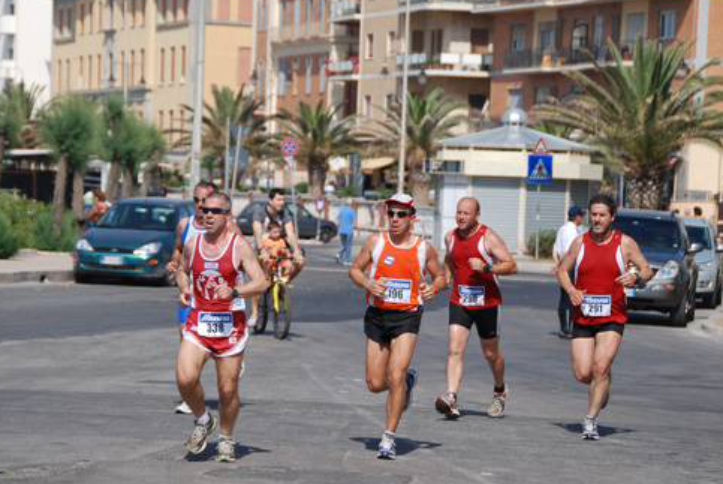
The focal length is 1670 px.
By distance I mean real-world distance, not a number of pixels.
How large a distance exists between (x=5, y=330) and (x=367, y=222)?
52.0 meters

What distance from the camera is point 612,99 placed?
52.4 m

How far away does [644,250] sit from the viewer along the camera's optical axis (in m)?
26.1

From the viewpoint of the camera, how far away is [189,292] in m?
10.9

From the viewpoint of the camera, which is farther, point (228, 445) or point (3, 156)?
point (3, 156)

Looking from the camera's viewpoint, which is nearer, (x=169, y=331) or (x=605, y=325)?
(x=605, y=325)

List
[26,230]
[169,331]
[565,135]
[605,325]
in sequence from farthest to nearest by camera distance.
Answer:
[565,135] → [26,230] → [169,331] → [605,325]

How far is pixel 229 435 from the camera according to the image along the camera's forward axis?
10.7 m

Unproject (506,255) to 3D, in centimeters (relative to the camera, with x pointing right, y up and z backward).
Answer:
(116, -11, -1340)

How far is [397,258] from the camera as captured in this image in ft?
37.4

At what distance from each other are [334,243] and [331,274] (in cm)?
2511

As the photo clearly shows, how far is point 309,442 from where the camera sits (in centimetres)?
1160

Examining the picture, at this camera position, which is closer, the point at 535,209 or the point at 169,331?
the point at 169,331

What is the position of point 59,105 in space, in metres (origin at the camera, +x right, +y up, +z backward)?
(-7.23, 3.26, -39.96)

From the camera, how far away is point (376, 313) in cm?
1139

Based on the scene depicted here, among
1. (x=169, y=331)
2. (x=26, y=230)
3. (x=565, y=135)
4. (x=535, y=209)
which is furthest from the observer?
(x=565, y=135)

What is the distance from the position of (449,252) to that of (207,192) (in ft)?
7.00

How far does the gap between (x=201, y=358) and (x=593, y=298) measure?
3.53m

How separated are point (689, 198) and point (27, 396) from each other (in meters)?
56.6

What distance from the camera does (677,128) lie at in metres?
51.2

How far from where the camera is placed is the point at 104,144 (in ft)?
170

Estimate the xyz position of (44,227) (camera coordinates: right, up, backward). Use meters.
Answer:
(-7.14, 0.34, -37.58)

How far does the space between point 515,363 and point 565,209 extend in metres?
31.0
